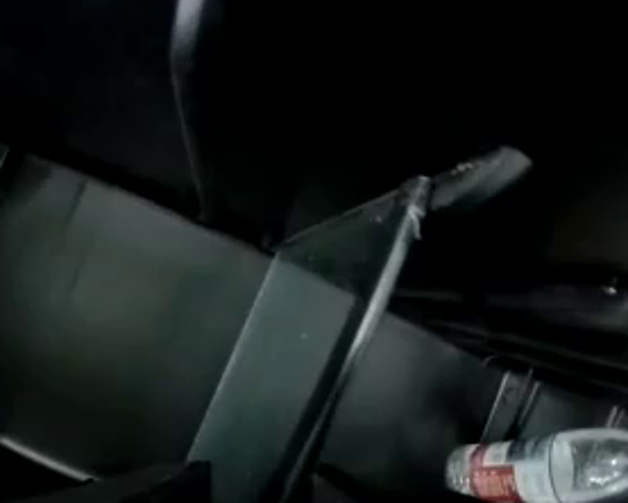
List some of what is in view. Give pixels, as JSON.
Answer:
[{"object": "shelf", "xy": [295, 361]}]

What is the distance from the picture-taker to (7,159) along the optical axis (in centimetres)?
26.1

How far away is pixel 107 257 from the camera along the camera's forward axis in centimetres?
28.2

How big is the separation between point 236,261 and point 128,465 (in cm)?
23.8

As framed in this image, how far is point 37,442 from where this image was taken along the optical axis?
0.24 meters

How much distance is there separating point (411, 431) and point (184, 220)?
0.32m

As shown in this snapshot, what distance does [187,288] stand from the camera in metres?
0.30

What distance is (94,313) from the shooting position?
276mm

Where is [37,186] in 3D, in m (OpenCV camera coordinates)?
(-0.262, -0.072, 0.269)

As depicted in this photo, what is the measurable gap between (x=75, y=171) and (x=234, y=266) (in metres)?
0.18

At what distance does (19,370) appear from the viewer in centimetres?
25.0

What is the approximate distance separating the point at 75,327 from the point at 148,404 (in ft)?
0.34

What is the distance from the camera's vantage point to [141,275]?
11.40 inches

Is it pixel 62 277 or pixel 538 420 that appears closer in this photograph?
pixel 62 277

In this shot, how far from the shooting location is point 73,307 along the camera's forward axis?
0.889ft

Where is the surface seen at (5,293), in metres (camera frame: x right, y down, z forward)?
(-0.299, 0.031, 0.253)
